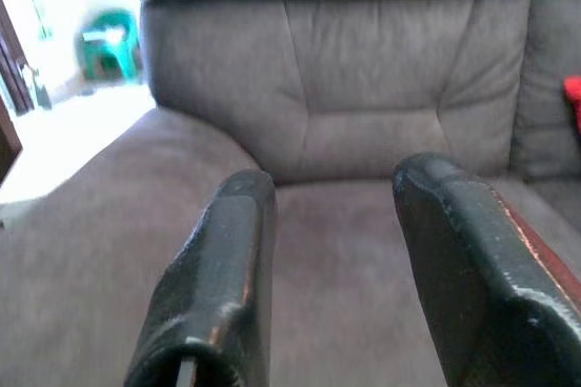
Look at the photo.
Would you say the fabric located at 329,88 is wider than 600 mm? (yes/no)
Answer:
no
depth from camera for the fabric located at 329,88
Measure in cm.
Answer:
74.3 cm
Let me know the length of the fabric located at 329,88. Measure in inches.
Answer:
26.0 in
